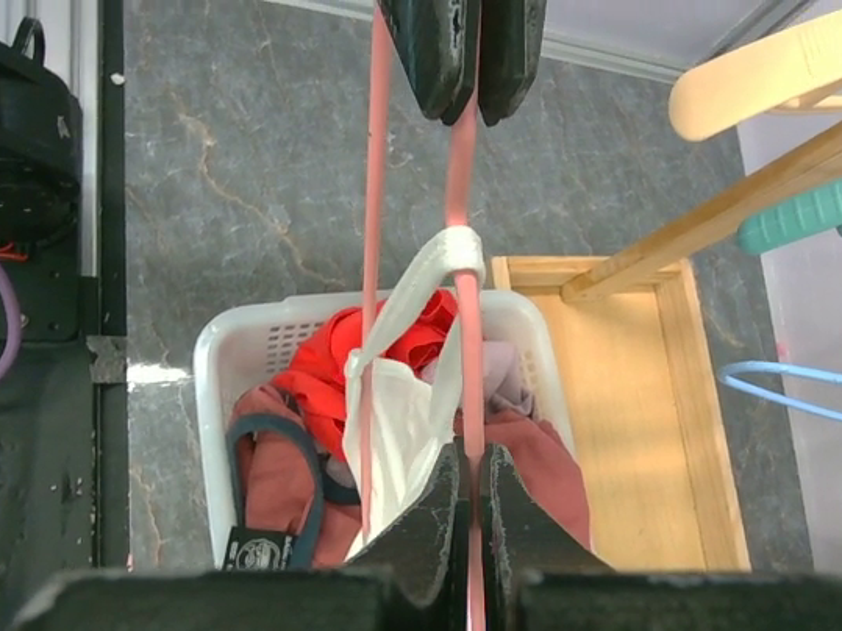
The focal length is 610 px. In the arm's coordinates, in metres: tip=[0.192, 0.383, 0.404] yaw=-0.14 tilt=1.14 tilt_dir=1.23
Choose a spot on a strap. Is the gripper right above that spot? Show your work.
Strap: pixel (255, 422)
Where the gripper would land: (300, 500)
Gap right in the image ≈ -0.033 m
Gap up in the image ≈ 0.049 m
Image right, in the arm's axes = (cos(yaw), sin(yaw)) = (cos(-0.14), sin(-0.14)) = (0.990, -0.140)
Image up, in the arm's axes = (-sin(yaw), cos(yaw)) = (0.140, 0.990)
Move = gap right × image right + gap up × image up = -0.033 × (0.990, -0.140) + 0.049 × (0.140, 0.990) = (-0.026, 0.053) m
Goal = tip + move = (0.192, 0.383) + (-0.026, 0.053) = (0.166, 0.436) m
Length of the move = √((-0.026)² + 0.053²) = 0.059 m
Lined up (within 0.02 m)? 0.059 ≥ 0.02, so no
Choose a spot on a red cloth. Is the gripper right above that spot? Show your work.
Red cloth: pixel (313, 378)
Where the gripper would land: (300, 500)
Gap right in the image ≈ 0.004 m
Gap up in the image ≈ 0.085 m
Image right, in the arm's axes = (cos(yaw), sin(yaw)) = (cos(-0.14), sin(-0.14)) = (0.990, -0.140)
Image up, in the arm's axes = (-sin(yaw), cos(yaw)) = (0.140, 0.990)
Move = gap right × image right + gap up × image up = 0.004 × (0.990, -0.140) + 0.085 × (0.140, 0.990) = (0.016, 0.084) m
Goal = tip + move = (0.192, 0.383) + (0.016, 0.084) = (0.208, 0.467) m
Length of the move = √(0.016² + 0.084²) = 0.086 m
Lined up (within 0.02 m)? 0.086 ≥ 0.02, so no
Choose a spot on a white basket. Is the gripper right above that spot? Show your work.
White basket: pixel (247, 344)
Where the gripper would land: (300, 500)
Gap right in the image ≈ -0.041 m
Gap up in the image ≈ 0.105 m
Image right, in the arm's axes = (cos(yaw), sin(yaw)) = (cos(-0.14), sin(-0.14)) = (0.990, -0.140)
Image up, in the arm's axes = (-sin(yaw), cos(yaw)) = (0.140, 0.990)
Move = gap right × image right + gap up × image up = -0.041 × (0.990, -0.140) + 0.105 × (0.140, 0.990) = (-0.026, 0.110) m
Goal = tip + move = (0.192, 0.383) + (-0.026, 0.110) = (0.166, 0.493) m
Length of the move = √((-0.026)² + 0.110²) = 0.113 m
Lined up (within 0.02 m)? 0.113 ≥ 0.02, so no
